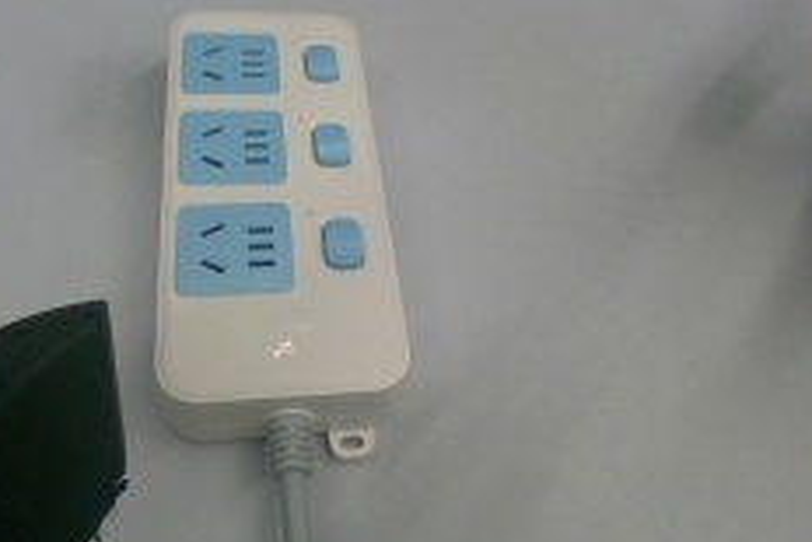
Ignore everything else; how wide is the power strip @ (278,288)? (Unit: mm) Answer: 69 millimetres.
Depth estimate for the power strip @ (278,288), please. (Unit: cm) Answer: 22.4 centimetres.
